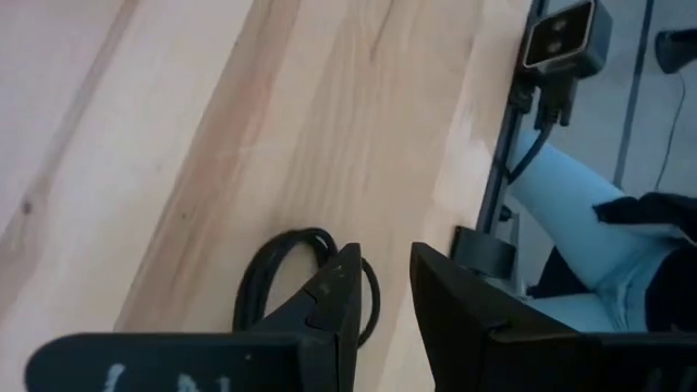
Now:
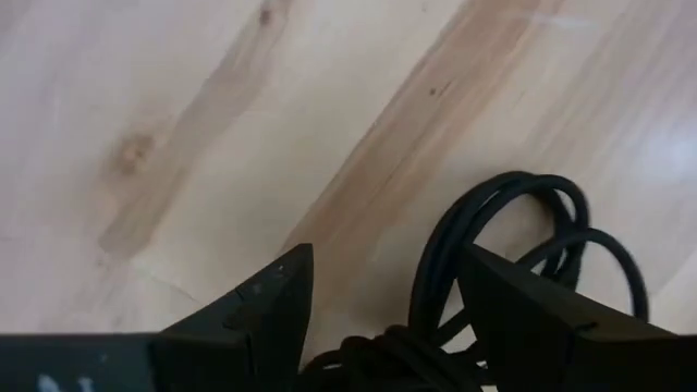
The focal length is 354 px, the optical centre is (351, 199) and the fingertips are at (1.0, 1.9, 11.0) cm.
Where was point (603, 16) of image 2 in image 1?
[288, 136]
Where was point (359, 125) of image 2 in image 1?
[134, 257]
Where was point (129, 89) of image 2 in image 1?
out of view
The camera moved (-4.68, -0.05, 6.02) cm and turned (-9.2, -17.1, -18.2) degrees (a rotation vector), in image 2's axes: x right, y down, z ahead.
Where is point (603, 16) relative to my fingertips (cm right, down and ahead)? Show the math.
In image 1: (288, 136)
Lens distortion: small
Corrected for the turn = (288, 136) rotated by (9.2, 17.1, 18.2) degrees = (426, 75)
Parallax in x = 426 − 603 = -177 px
Pixels from centre = 426 − 351 = 75 px
Depth = (focal length × move right − pixels from centre × move ahead) ÷ parallax = (354 × (-4.68) − 75 × 6.02) ÷ (-177) = (-1656.72 − 451.5) ÷ (-177) = -2108.22 ÷ (-177) = 11.9 cm
Right of the camera = (x − centre x) × depth ÷ focal length = (603 − 351) × 11.9 ÷ 354 = 8.5 cm
Down from the camera = (y − centre y) × depth ÷ focal length = (16 − 199) × 11.9 ÷ 354 = -6.2 cm
From the fingertips = (right, down, depth) − fingertips = (8.5, -6.2, 11.9) − (1.0, 1.9, 11.0) = (7.5, -8.1, 0.9) cm
Between the fingers? no
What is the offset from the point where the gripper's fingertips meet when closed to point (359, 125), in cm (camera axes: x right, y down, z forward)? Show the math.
In image 1: (134, 257)
Lens distortion: small
Corrected for the turn = (134, 257) rotated by (9.2, 17.1, 18.2) degrees = (261, 150)
Parallax in x = 261 − 359 = -98 px
Pixels from centre = 261 − 351 = -90 px
Depth = (focal length × move right − pixels from centre × move ahead) ÷ parallax = (354 × (-4.68) − (-90) × 6.02) ÷ (-98) = (-1656.72 − (-541.8)) ÷ (-98) = -1114.92 ÷ (-98) = 11.4 cm
Right of the camera = (x − centre x) × depth ÷ focal length = (359 − 351) × 11.4 ÷ 354 = 0.3 cm
Down from the camera = (y − centre y) × depth ÷ focal length = (125 − 199) × 11.4 ÷ 354 = -2.4 cm
From the fingertips = (right, down, depth) − fingertips = (0.3, -2.4, 11.4) − (1.0, 1.9, 11.0) = (-0.7, -4.3, 0.4) cm
Between the fingers? no
